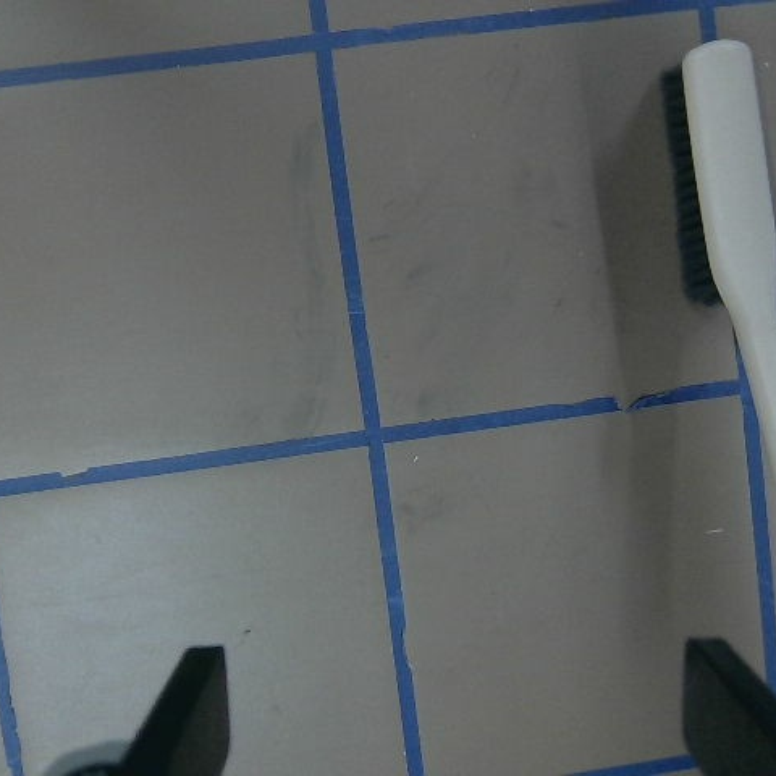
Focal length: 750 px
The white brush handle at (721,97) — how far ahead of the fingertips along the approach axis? 276 millimeters.
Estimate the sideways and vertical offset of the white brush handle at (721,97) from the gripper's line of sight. Right 170 millimeters; up 196 millimeters.
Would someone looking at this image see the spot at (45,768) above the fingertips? No.
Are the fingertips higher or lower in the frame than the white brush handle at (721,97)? Lower.
